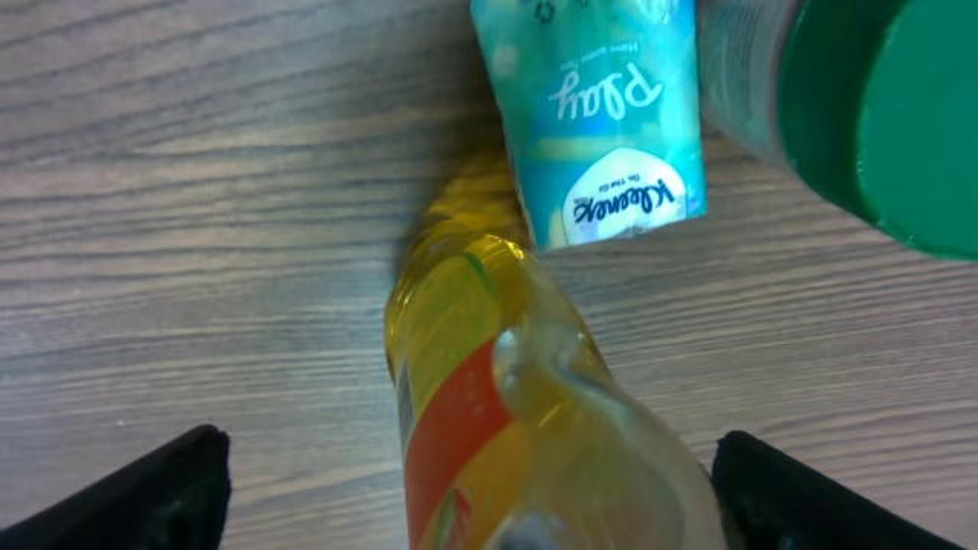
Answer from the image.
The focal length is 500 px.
### Is the gripper lined up with the teal packet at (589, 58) to within 5 cm?
no

### Compute the distance from the fingertips to the bottle at (841, 77).
8.5 cm

### depth of the teal packet
12.0 cm

